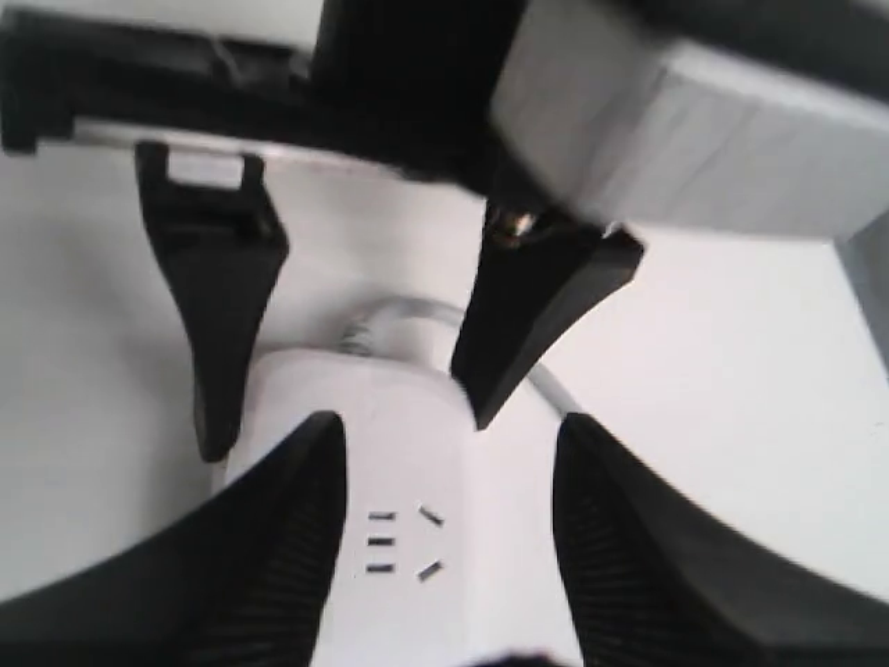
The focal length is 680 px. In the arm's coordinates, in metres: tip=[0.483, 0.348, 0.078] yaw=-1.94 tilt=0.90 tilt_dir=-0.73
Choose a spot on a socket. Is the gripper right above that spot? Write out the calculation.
Socket: at (403, 541)
Spot straight below the gripper: (303, 555)
Gap right in the image ≈ 0.020 m
Gap up in the image ≈ 0.002 m
Image right, in the arm's axes = (cos(yaw), sin(yaw)) = (cos(-1.94), sin(-1.94)) = (-0.361, -0.933)
Image up, in the arm's axes = (-sin(yaw), cos(yaw)) = (0.933, -0.361)
Move = gap right * image right + gap up * image up = 0.020 * (-0.361, -0.933) + 0.002 * (0.933, -0.361) = (-0.005, -0.019) m
Target = tip + move = (0.483, 0.348) + (-0.005, -0.019) = (0.478, 0.329) m
Length of the move = sqrt((-0.005)^2 + (-0.019)^2) = 0.01965 m
Lined up (within 0.02 m)? 0.01965 < 0.02, so yes
